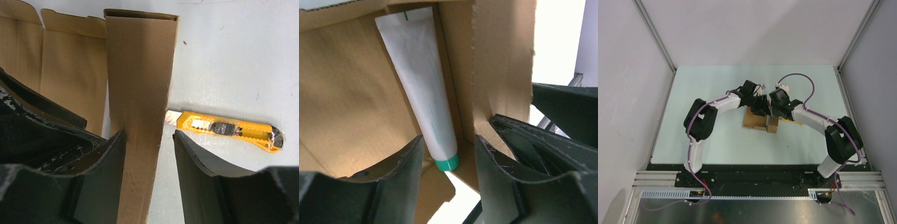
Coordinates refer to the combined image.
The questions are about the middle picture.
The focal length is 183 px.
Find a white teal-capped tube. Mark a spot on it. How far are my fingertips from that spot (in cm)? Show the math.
Where the fingertips would meet: pixel (447, 135), depth ≈ 14.9 cm
White teal-capped tube: pixel (422, 84), depth ≈ 16.2 cm
Ahead = object depth - fingertip depth = 16.2 - 14.9 = 1.3 cm
Right of the fingertips ≈ -2.2 cm
Down from the fingertips ≈ -4.4 cm
Distance = √(ahead² + right² + down²) = √(1.3² + (-2.2)² + (-4.4)²) = 5.1 cm
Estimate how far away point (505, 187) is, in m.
0.065
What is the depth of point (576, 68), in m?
0.573
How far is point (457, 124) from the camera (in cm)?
23.1
